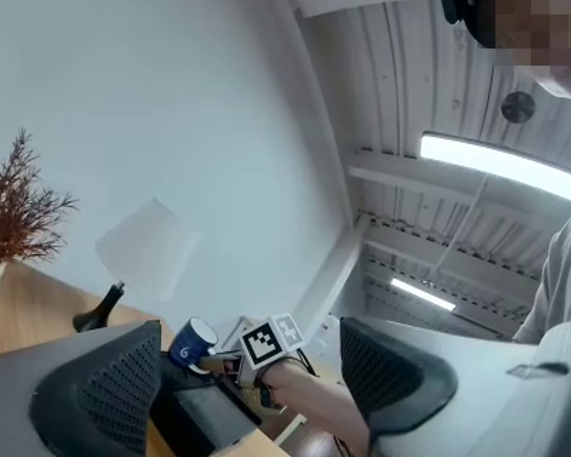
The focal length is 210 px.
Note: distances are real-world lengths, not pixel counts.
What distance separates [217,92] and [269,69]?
0.488 metres

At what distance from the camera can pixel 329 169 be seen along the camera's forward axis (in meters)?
2.227

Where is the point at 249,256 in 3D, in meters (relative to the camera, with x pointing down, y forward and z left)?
(0.214, 1.611, 0.271)

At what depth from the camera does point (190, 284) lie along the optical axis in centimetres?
125.5

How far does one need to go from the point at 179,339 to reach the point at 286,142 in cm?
150.5

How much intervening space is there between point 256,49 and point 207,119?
2.063 ft

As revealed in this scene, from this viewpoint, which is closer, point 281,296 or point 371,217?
point 281,296

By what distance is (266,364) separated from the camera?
0.310 metres

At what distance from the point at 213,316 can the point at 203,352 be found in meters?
1.194

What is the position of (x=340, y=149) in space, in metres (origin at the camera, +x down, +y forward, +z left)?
(-0.784, 2.088, -0.569)

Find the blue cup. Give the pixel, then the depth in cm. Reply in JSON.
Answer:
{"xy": [190, 342], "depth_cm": 41.0}

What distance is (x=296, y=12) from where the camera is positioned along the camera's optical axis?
3.688ft

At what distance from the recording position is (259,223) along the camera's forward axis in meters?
1.597

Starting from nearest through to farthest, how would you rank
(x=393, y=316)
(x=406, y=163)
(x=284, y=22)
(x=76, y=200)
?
(x=76, y=200)
(x=284, y=22)
(x=406, y=163)
(x=393, y=316)

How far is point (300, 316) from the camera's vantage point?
8.225 ft

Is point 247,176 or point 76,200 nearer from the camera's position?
point 76,200

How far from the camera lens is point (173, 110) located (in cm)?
87.6

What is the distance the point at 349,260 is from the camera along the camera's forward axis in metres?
2.734
